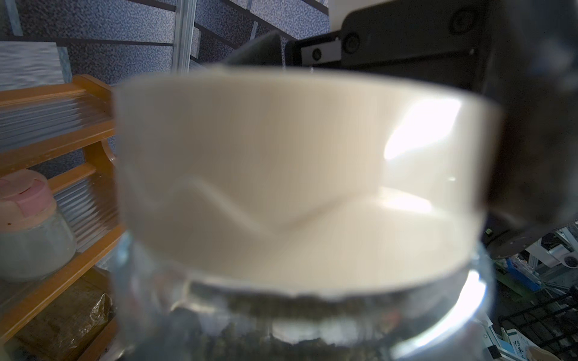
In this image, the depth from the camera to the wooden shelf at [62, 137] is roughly 22.0 cm.
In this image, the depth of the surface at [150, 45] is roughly 52.6 cm.
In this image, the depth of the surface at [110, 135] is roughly 25.9 cm.
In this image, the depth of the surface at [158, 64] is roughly 57.2 cm.
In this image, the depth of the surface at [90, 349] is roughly 29.2 cm.
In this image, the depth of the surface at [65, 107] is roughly 25.3 cm.
